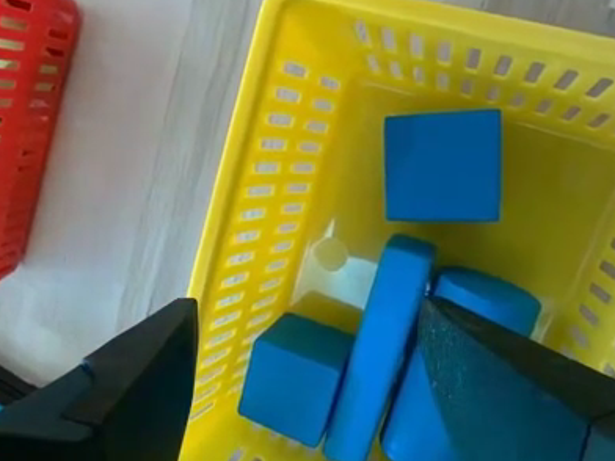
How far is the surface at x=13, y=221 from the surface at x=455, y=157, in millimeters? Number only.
183
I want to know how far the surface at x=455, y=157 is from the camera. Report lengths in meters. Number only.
0.139
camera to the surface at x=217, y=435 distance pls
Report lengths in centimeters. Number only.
16.9
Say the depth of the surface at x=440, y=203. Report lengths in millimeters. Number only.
142
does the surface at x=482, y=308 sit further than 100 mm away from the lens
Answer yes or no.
yes
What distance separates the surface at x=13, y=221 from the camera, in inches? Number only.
8.3
